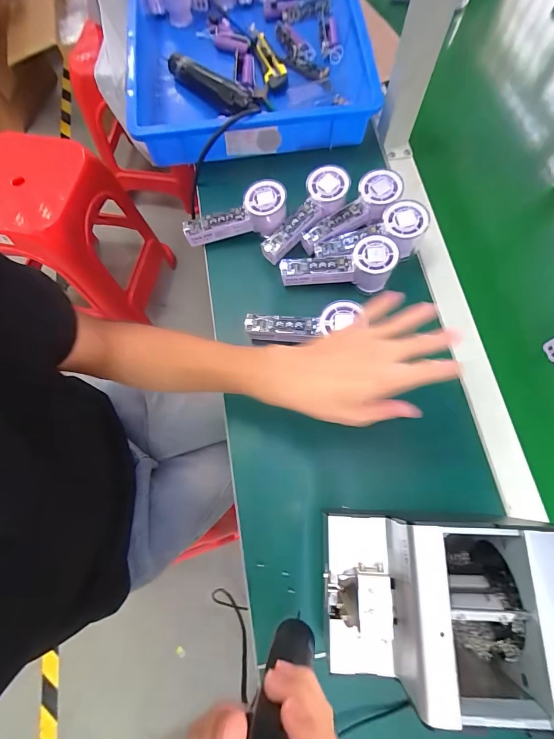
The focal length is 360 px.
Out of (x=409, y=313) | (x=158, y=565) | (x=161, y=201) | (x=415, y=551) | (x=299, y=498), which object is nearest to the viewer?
(x=415, y=551)

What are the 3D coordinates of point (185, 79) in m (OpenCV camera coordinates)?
(-0.164, -0.518, 0.639)

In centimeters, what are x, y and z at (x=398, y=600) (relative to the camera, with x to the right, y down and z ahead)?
(10.5, 20.1, 31.1)

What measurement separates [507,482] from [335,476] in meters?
0.179

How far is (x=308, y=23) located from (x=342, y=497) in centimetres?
85.8

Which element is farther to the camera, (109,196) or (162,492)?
(109,196)

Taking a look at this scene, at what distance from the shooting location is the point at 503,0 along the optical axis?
952 mm

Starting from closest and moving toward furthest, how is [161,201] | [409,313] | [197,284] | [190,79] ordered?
[409,313]
[190,79]
[161,201]
[197,284]

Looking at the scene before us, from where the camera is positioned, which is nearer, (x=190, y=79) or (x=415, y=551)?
(x=415, y=551)

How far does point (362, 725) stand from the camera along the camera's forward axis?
347mm

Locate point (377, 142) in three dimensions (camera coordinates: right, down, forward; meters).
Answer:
(0.166, -0.375, 0.593)

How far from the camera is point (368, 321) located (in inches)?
13.22

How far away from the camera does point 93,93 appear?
125.7 cm

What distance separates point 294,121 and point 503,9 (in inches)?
36.53

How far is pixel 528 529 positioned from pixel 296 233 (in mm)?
415

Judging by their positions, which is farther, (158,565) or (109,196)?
(109,196)

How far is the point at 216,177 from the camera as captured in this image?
1.956 ft

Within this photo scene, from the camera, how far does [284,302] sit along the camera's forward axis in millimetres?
564

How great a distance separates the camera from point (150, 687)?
38.39 inches

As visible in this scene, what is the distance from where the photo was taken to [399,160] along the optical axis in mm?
575

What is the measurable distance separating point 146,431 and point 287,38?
732 millimetres

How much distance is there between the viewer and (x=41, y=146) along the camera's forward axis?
104.0 cm

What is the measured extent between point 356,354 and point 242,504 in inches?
8.98
